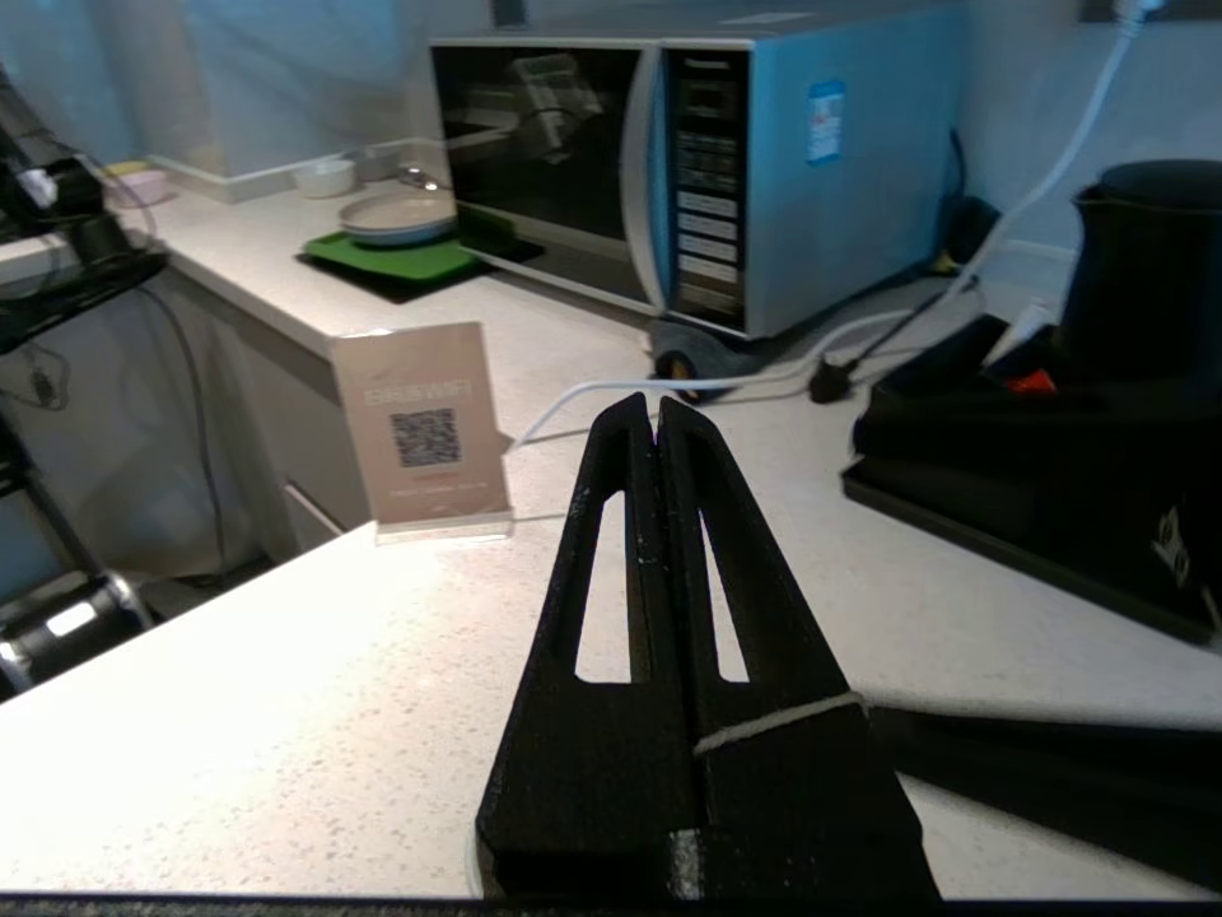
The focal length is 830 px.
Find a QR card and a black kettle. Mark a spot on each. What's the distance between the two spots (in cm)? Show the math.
QR card: at (421, 427), depth ~ 57.5 cm
Black kettle: at (1166, 280), depth ~ 56.3 cm
Gap across the image ~ 52.3 cm
Depth gap = 57.5 - 56.3 = 1.2 cm
Total distance = sqrt(gap across the image**2 + depth gap**2) = sqrt(52.3**2 + 1.2**2) = 52.3 cm
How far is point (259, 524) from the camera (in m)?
1.73
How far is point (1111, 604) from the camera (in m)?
0.49
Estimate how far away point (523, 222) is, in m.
0.94
